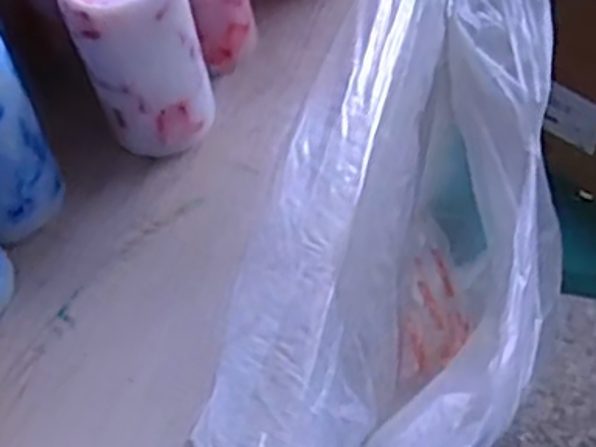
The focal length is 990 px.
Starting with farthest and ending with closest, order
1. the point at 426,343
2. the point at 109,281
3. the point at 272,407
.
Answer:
1. the point at 426,343
2. the point at 109,281
3. the point at 272,407

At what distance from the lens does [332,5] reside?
1.652ft

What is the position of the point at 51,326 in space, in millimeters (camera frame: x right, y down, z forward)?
(-101, 42, 414)

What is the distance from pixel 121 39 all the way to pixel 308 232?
0.112 metres

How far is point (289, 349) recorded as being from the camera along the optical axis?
39.5 centimetres

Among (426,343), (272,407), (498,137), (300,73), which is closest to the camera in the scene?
(272,407)

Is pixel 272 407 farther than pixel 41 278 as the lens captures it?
No

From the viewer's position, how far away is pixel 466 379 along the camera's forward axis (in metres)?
0.487

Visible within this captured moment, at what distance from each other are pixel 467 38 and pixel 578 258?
1.020 ft

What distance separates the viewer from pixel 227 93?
0.481 m

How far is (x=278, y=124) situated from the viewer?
1.517 feet

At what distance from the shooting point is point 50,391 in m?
0.397

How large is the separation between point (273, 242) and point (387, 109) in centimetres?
9.7

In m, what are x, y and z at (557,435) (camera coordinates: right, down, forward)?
(0.299, 0.242, 1.152)

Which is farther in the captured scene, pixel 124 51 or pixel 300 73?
pixel 300 73

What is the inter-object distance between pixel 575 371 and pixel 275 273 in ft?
2.852

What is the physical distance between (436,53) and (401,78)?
0.045 metres

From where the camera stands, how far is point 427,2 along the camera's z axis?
51.8 centimetres

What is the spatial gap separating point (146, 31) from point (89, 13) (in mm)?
24

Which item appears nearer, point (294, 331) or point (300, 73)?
point (294, 331)

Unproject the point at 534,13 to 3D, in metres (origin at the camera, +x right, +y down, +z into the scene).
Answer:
(0.134, -0.119, 0.550)

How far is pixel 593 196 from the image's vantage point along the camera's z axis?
778 mm

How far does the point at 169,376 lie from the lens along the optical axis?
0.391 m
